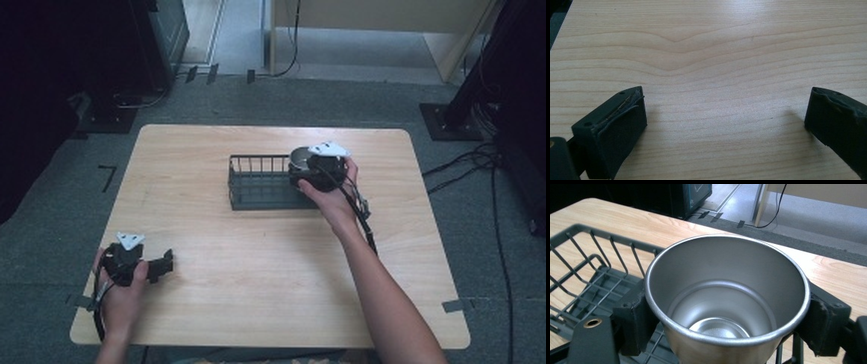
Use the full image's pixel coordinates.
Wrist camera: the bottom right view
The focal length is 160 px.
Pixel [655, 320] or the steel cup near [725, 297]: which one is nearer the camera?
pixel [655, 320]
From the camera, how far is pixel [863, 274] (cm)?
26.9 cm
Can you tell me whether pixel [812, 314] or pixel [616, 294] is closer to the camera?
pixel [812, 314]
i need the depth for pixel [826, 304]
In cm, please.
6.5 cm
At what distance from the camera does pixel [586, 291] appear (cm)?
18.4 cm
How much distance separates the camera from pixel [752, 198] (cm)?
194.7 cm
